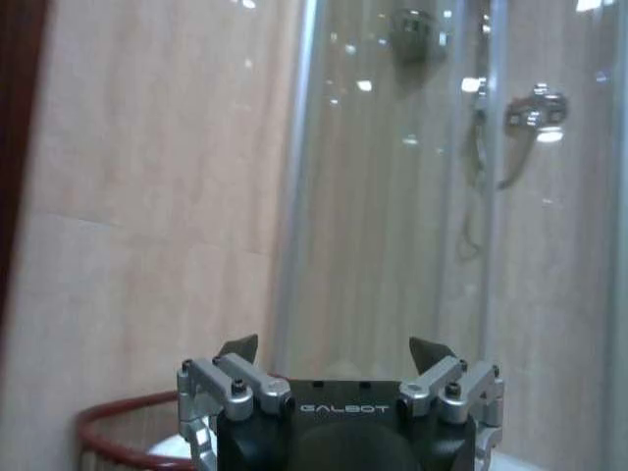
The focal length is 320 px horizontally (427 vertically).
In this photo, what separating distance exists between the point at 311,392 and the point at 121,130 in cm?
49.3

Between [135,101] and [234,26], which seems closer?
[135,101]

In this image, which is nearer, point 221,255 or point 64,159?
point 64,159

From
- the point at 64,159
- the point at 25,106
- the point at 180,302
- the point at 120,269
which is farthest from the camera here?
the point at 180,302

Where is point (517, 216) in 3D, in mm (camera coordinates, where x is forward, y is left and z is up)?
(1308, -795, 57)

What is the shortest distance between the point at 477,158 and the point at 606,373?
938 millimetres

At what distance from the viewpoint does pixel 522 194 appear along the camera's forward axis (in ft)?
4.294

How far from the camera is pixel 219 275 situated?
65.6 cm

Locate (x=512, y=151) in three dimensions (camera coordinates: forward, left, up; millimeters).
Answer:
(1346, -797, 263)

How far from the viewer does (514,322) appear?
126.4cm

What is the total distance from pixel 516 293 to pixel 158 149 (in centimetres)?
131.4

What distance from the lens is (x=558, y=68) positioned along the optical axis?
4.266ft

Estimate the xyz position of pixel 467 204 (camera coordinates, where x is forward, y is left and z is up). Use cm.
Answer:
(64.8, -29.3, 4.7)

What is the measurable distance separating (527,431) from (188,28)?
1.457m

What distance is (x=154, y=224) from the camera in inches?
21.04

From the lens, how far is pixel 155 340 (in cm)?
54.5

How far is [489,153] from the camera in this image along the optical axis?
0.669m

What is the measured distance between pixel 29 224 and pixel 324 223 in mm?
531

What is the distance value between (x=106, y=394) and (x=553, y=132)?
5.152 feet

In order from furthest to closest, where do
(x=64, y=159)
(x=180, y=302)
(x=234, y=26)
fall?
(x=234, y=26) > (x=180, y=302) > (x=64, y=159)

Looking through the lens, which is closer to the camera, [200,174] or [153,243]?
[153,243]

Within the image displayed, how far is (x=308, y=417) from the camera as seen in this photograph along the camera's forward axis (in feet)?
0.393

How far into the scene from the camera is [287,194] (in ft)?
2.627
